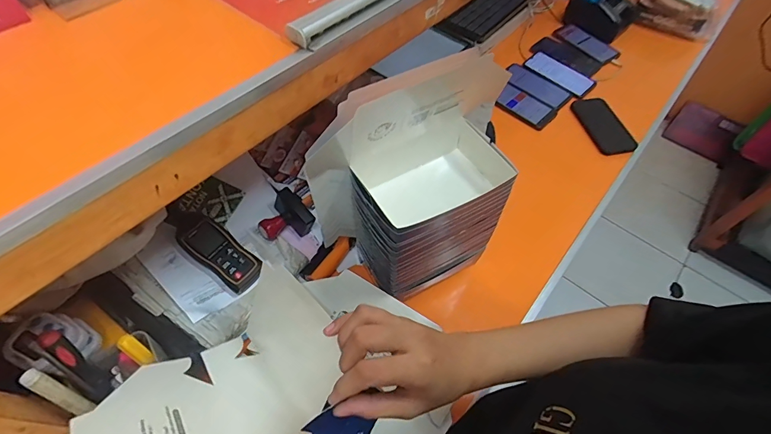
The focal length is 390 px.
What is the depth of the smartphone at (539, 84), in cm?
91.9
